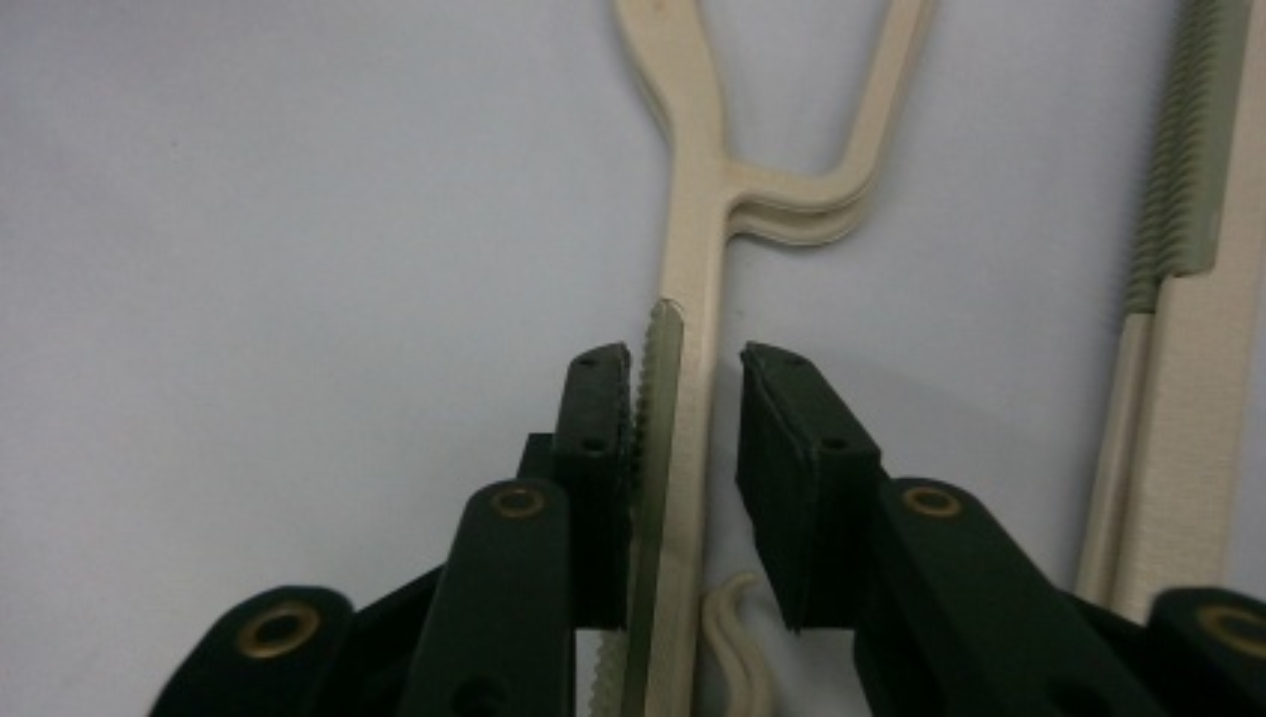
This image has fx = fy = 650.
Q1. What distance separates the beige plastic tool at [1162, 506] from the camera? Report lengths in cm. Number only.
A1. 9.3

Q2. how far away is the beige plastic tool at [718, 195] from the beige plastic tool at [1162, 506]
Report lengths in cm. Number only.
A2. 8.3

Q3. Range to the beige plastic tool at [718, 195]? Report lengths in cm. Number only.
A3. 11.7

